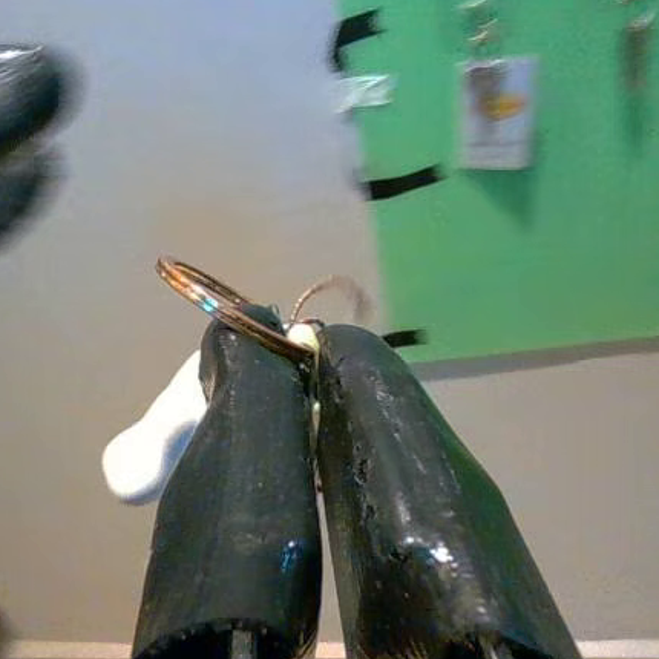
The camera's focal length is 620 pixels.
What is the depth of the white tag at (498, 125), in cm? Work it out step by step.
Actual size ≈ 7.9 cm
Edges: (498, 60), (498, 169)
Size in the image = 169 - 60 = 109 px
Distance = focal length · actual size / size in the image = 620 · 7.9 / 109 = 44.9 cm
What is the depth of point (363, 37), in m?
0.456
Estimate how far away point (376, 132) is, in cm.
48.7
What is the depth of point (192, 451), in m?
0.067
